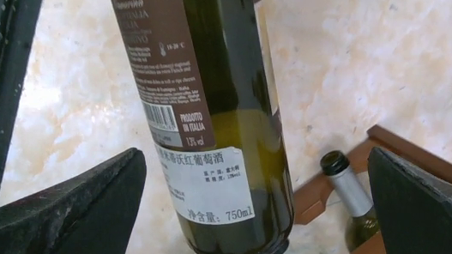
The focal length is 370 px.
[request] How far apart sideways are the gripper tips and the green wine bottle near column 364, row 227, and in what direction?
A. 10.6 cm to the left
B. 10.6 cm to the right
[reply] B. 10.6 cm to the right
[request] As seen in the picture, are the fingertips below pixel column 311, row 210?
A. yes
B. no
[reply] B. no
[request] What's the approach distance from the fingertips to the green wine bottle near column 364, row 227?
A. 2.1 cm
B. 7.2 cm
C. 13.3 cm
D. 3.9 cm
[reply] B. 7.2 cm
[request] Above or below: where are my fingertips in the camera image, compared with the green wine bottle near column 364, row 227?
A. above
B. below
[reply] A. above
